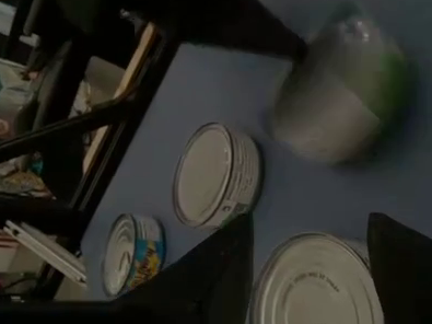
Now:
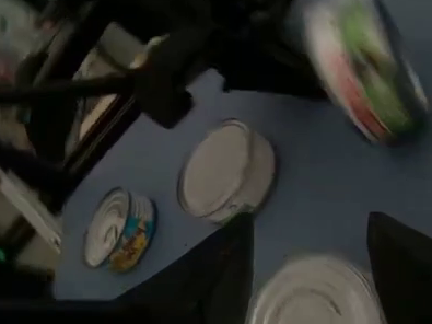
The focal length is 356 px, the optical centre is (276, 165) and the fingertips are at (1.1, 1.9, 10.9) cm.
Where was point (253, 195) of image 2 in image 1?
[244, 194]
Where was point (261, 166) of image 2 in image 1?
[246, 164]
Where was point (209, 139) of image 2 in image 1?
[193, 147]
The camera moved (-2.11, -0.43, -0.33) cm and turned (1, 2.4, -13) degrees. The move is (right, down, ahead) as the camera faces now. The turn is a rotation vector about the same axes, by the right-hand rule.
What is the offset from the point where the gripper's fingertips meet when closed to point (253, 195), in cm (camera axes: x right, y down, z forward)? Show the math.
In image 1: (244, 194)
Lens distortion: small
Without the rotation = (244, 194) rotated by (-1, -2.4, 13) degrees = (223, 191)
Shift in x = 223 - 253 = -30 px
Pixels from centre = 223 - 276 = -53 px
Depth = (focal length × move right - pixels from centre × move ahead) / shift = (356 × (-2.11) - (-53) × (-0.33)) / (-30) = (-751.16 - 17.49) / (-30) = -768.65 / (-30) = 25.6 cm
Right of the camera = (x - centre x) × depth / focal length = (253 - 276) × 25.6 / 356 = -1.7 cm
Down from the camera = (y - centre y) × depth / focal length = (195 - 165) × 25.6 / 356 = 2.2 cm
Offset = (right, down, depth) - fingertips = (-1.7, 2.2, 25.6) - (1.1, 1.9, 10.9) = (-2.8, 0.3, 14.7) cm
Would the fingertips close on that exact spot? no
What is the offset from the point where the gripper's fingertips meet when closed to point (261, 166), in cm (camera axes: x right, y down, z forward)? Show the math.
In image 1: (246, 164)
Lens distortion: small
Without the rotation = (246, 164) rotated by (-1, -2.4, 13) degrees = (231, 162)
Shift in x = 231 - 261 = -30 px
Pixels from centre = 231 - 276 = -45 px
Depth = (focal length × move right - pixels from centre × move ahead) / shift = (356 × (-2.11) - (-45) × (-0.33)) / (-30) = (-751.16 - 14.85) / (-30) = -766.01 / (-30) = 25.5 cm
Right of the camera = (x - centre x) × depth / focal length = (261 - 276) × 25.5 / 356 = -1.1 cm
Down from the camera = (y - centre y) × depth / focal length = (166 - 165) × 25.5 / 356 = 0.1 cm
Offset = (right, down, depth) - fingertips = (-1.1, 0.1, 25.5) - (1.1, 1.9, 10.9) = (-2.2, -1.8, 14.6) cm
Would the fingertips close on that exact spot? no
